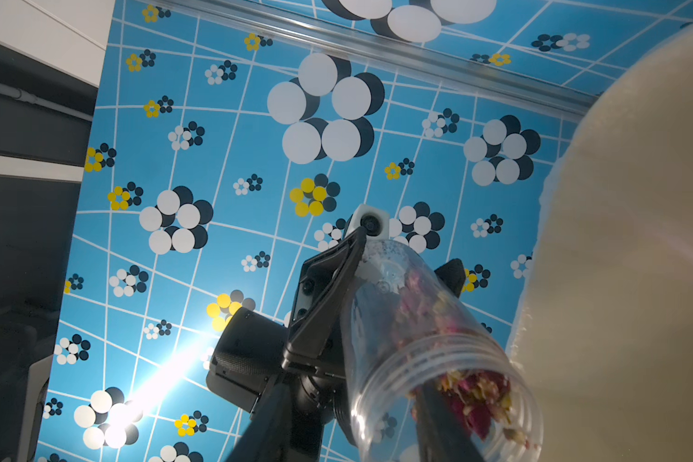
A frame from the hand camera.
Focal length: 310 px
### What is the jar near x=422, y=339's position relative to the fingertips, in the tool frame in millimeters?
Travel 26 millimeters to the right, 6 millimeters up and 18 millimeters forward.

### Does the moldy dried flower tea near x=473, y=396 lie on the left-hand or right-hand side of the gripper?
Right, judging by the image.

